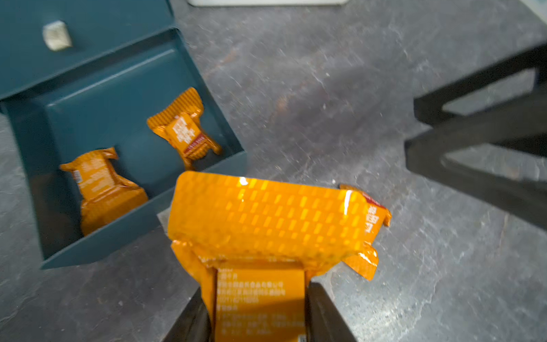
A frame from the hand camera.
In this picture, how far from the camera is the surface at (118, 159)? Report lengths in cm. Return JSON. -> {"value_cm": 25.9}
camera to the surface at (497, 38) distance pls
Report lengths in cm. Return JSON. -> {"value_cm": 36.8}
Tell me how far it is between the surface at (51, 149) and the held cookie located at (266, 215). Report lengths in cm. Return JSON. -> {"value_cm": 30.4}
